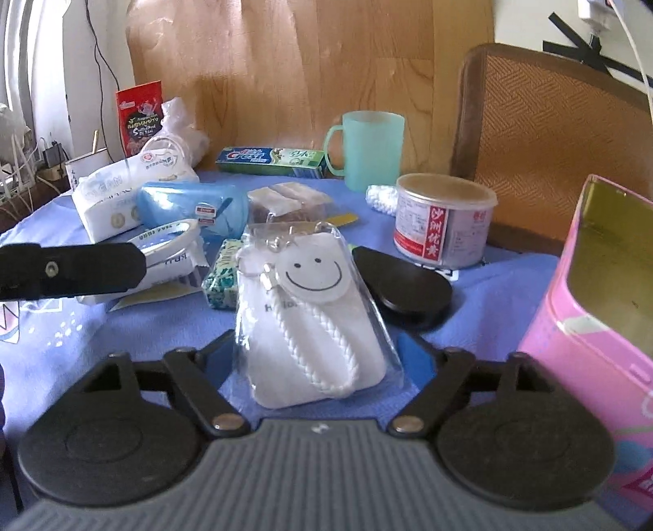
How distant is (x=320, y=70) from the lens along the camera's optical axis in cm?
42.3

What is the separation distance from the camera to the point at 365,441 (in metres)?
0.05

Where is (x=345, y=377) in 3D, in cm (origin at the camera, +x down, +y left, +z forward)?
(4.7, -1.2, 11.8)

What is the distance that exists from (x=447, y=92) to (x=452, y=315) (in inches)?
13.93

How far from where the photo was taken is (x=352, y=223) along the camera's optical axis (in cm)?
29.2

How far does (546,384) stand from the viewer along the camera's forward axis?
6.1cm

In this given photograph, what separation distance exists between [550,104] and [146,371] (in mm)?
479

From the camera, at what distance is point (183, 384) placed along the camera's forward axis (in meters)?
0.07

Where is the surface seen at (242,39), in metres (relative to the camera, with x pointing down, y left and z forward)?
(-0.407, 0.135, 0.437)

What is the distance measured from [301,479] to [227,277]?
15.9 centimetres

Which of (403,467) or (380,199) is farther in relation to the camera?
(380,199)

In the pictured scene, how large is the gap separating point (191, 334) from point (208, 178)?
364 millimetres

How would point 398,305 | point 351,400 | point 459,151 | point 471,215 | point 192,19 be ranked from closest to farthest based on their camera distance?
1. point 351,400
2. point 398,305
3. point 471,215
4. point 459,151
5. point 192,19

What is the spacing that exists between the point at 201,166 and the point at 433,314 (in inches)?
20.33

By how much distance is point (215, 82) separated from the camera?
50.9cm

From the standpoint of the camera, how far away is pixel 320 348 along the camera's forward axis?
0.13 metres

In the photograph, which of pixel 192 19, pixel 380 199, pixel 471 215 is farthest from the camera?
pixel 192 19

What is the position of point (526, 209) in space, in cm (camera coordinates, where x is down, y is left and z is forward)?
(-7.2, -29.1, 34.5)

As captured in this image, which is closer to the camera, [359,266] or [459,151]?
[359,266]

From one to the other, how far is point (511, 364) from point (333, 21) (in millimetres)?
502

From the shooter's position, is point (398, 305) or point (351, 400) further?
point (398, 305)

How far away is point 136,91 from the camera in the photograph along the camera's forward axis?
0.42m

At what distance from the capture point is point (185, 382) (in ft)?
0.23
